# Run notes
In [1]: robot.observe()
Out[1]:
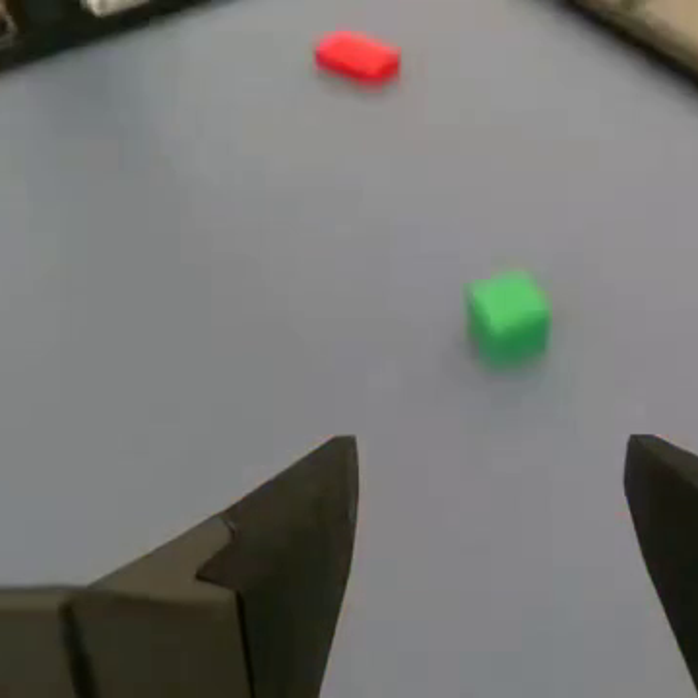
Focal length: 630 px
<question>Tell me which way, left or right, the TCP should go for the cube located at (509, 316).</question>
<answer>Right</answer>
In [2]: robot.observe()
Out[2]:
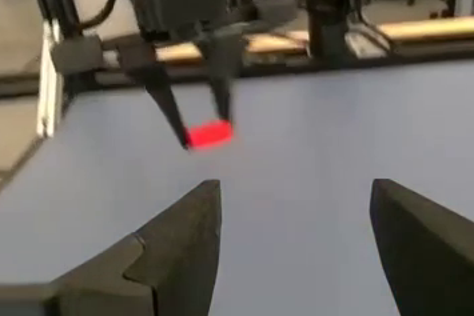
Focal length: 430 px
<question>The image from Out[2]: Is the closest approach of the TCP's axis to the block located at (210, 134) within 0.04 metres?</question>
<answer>No</answer>
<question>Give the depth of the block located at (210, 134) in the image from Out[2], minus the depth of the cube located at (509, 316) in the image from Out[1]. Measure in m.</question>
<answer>0.063 metres</answer>
